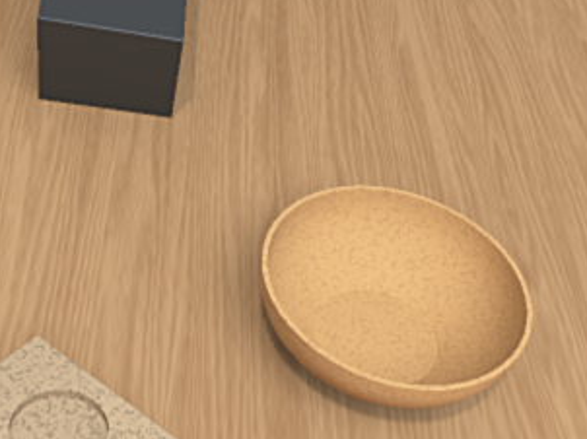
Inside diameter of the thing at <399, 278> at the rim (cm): 9.5 cm
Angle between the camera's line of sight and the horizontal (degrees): 41 degrees
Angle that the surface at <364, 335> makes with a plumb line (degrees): 90 degrees
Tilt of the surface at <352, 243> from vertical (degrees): 45 degrees
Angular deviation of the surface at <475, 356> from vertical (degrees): 49 degrees
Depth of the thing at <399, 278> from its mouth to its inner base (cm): 3.1 cm
